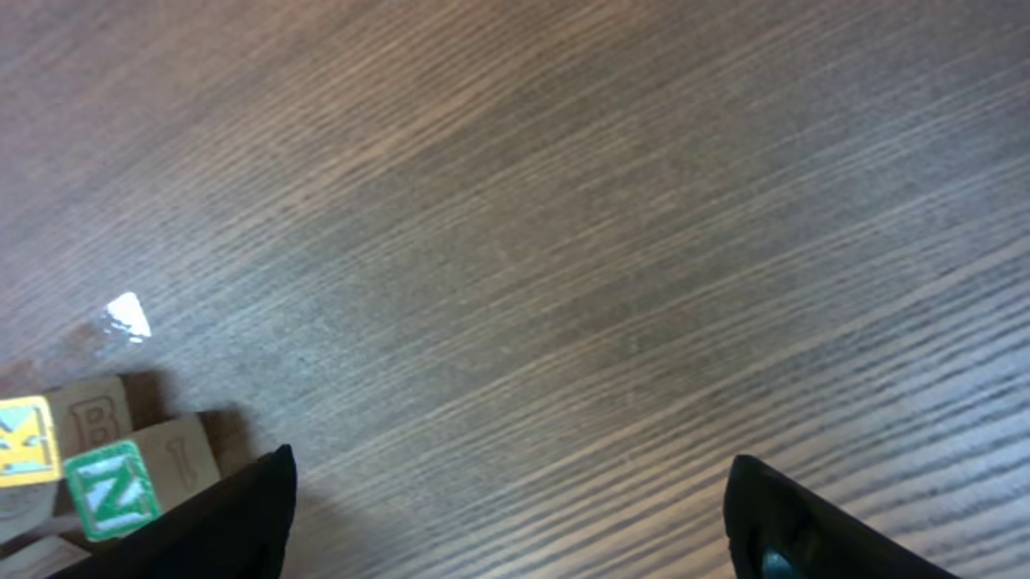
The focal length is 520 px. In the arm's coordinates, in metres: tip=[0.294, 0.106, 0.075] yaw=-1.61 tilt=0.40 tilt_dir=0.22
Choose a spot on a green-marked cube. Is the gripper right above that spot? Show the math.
Green-marked cube: pixel (108, 480)
Where the gripper would land: (538, 378)
Gap right in the image: about -0.140 m
Gap up in the image: about -0.034 m
Image right, in the arm's axes = (cos(yaw), sin(yaw)) = (cos(-1.61), sin(-1.61)) = (-0.039, -0.999)
Image up, in the arm's axes = (-sin(yaw), cos(yaw)) = (0.999, -0.039)
Move = gap right * image right + gap up * image up = -0.140 * (-0.039, -0.999) + (-0.034) * (0.999, -0.039) = (-0.029, 0.141) m
Goal = tip + move = (0.294, 0.106) + (-0.029, 0.141) = (0.265, 0.247) m
Distance to move = sqrt((-0.029)^2 + 0.141^2) = 0.144 m
Lined up (within 0.02 m)? 0.144 >= 0.02, so no
